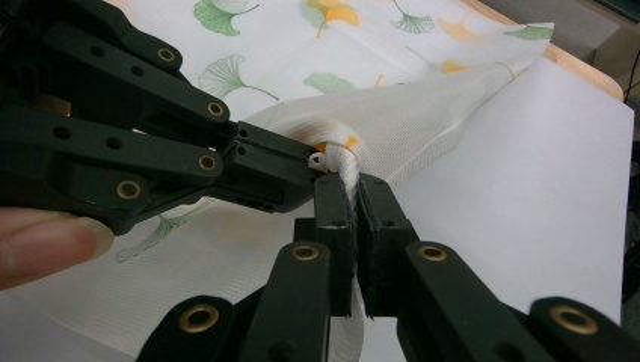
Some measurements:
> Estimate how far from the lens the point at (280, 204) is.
4.9 inches
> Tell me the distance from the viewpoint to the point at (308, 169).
4.7 inches
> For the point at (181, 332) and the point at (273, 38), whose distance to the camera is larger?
the point at (273, 38)
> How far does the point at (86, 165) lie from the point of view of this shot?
2.5 inches
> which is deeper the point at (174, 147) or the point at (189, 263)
the point at (189, 263)
